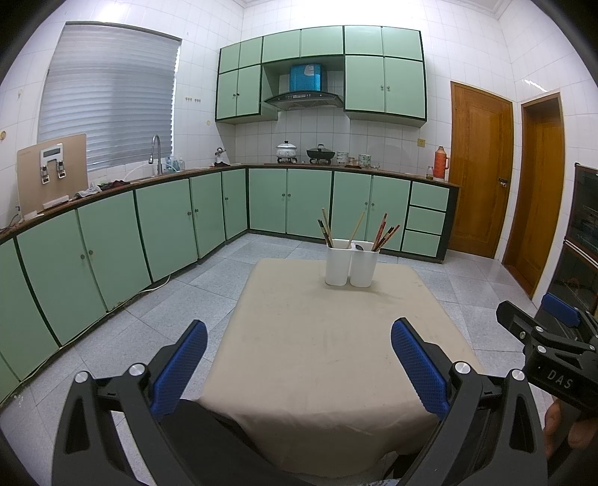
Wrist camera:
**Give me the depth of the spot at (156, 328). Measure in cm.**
107.6 cm

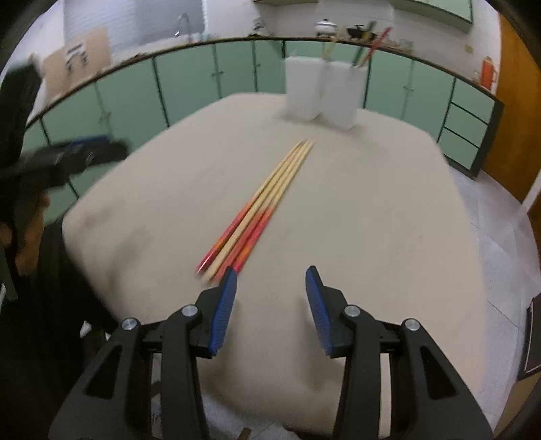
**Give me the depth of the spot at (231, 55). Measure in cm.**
127.7 cm

